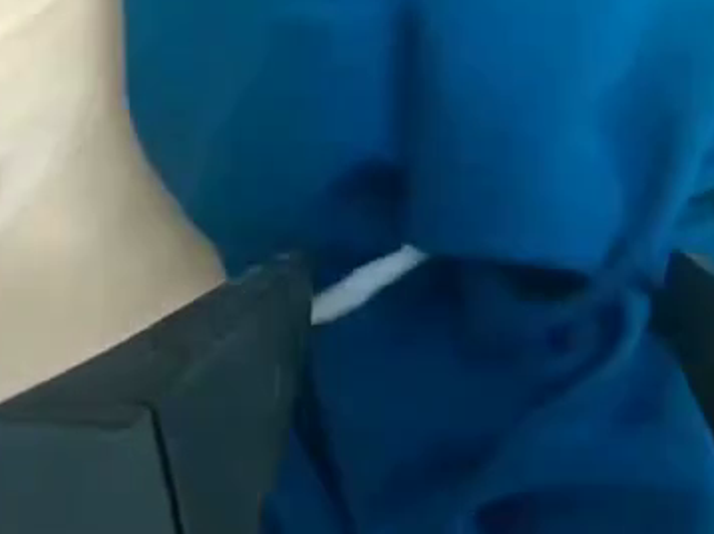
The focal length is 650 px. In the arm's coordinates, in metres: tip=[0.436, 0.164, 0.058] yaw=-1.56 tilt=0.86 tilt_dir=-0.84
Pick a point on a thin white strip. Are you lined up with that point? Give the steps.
Thin white strip: at (367, 285)
Where the gripper would land, going straight down: (475, 289)
Error right in the picture ≈ -0.008 m
Error up in the picture ≈ 0.001 m
Picture right, in the arm's axes = (cos(yaw), sin(yaw)) = (cos(-1.56), sin(-1.56)) = (0.011, -1.000)
Picture up, in the arm's axes = (-sin(yaw), cos(yaw)) = (1.000, 0.011)
Move = error right * picture right + error up * picture up = -0.008 * (0.011, -1.000) + 0.001 * (1.000, 0.011) = (0.001, 0.008) m
New position = tip + move = (0.436, 0.164) + (0.001, 0.008) = (0.437, 0.172) m
Length of the move = sqrt(0.001^2 + 0.008^2) = 0.008 m
Lined up (within 0.02 m)? 0.008 < 0.02, so yes
